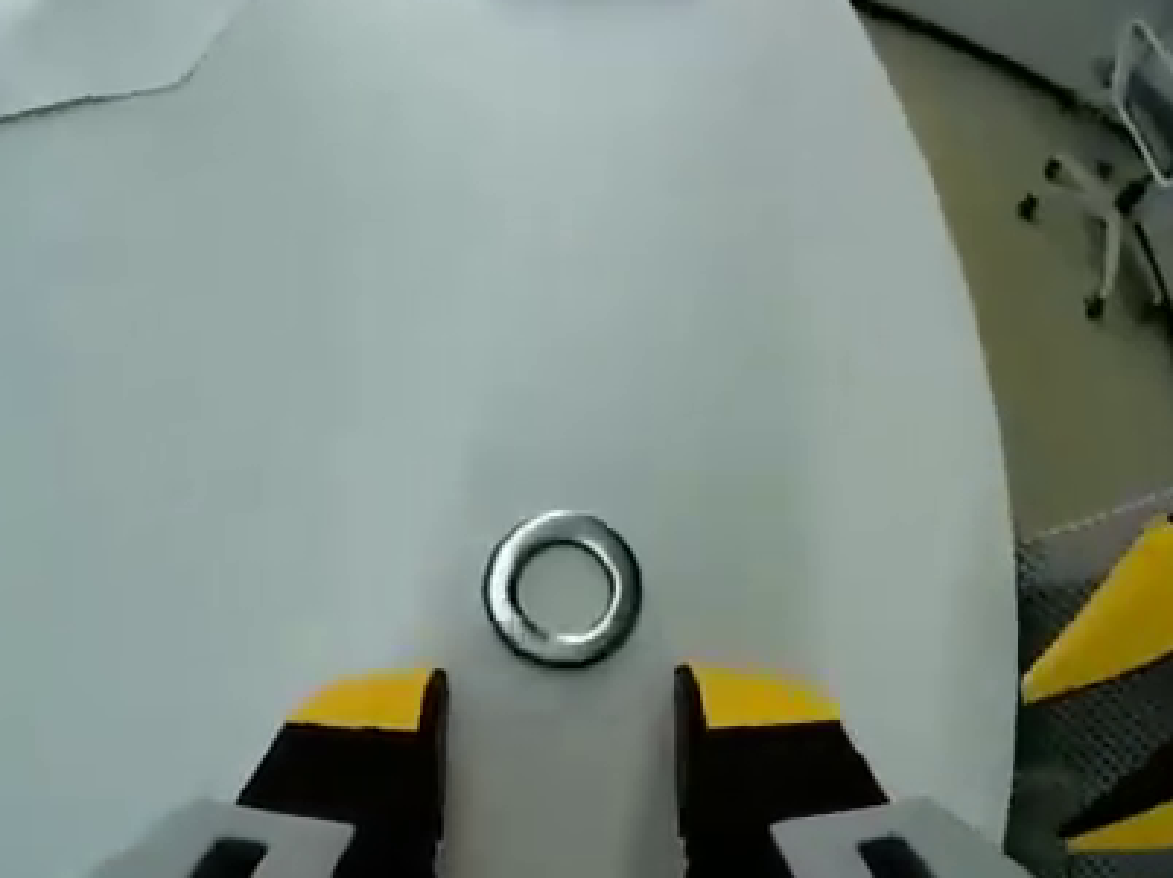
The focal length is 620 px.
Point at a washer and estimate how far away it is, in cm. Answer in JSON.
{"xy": [561, 526], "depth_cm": 14.3}
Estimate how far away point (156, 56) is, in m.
0.224
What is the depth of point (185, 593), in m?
0.131
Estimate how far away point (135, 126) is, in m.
0.202
